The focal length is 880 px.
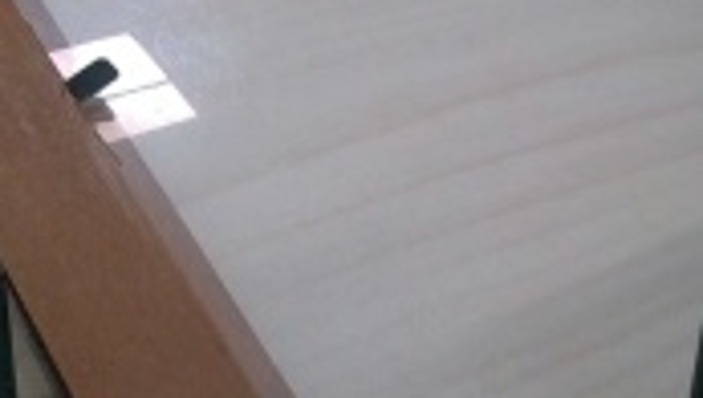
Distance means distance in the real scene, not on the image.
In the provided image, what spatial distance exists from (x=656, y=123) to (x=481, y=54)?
0.04 m

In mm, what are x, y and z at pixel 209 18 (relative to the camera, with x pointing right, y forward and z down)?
(-27, 164, -33)

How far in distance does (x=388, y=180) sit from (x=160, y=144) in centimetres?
4.2

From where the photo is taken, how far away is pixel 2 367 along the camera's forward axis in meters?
0.08

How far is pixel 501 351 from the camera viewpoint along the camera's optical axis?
153 mm

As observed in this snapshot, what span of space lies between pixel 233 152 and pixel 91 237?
0.208ft

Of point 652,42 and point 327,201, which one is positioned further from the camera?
point 652,42

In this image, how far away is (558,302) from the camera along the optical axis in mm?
163

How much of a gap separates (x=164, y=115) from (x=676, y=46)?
126mm

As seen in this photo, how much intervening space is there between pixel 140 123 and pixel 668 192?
0.11 metres

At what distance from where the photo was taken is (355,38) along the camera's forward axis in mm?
176

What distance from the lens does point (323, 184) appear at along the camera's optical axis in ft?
0.51

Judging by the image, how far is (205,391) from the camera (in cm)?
8.4

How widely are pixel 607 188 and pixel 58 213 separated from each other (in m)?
0.12

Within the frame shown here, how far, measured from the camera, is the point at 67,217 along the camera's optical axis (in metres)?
0.09

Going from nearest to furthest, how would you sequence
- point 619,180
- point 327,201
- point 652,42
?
point 327,201 → point 619,180 → point 652,42

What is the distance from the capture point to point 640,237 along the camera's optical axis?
0.588 feet

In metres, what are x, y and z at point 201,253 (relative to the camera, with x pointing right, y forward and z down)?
(-0.024, 0.138, 0.009)

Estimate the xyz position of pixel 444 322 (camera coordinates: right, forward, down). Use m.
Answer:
(0.016, 0.151, 0.021)

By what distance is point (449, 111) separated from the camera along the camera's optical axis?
0.577ft

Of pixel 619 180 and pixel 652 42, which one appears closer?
pixel 619 180

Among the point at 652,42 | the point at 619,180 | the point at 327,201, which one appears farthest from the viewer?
the point at 652,42
